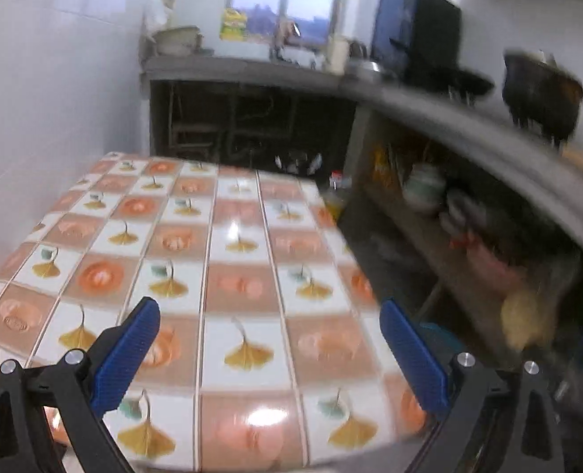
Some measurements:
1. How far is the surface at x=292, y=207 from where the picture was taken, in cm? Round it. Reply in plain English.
The range from the camera to the surface at x=292, y=207 is 56 cm.
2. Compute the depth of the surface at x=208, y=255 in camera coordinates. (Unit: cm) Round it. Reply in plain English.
The surface at x=208, y=255 sits 39 cm from the camera.
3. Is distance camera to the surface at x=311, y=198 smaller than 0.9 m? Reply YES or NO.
YES
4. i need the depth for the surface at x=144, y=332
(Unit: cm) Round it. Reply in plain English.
The estimated depth of the surface at x=144, y=332 from the camera is 9 cm.
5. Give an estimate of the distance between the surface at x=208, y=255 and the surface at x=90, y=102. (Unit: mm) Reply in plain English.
The surface at x=208, y=255 and the surface at x=90, y=102 are 599 mm apart.
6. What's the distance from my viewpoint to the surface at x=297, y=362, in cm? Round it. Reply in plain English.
The distance from the camera to the surface at x=297, y=362 is 27 cm.
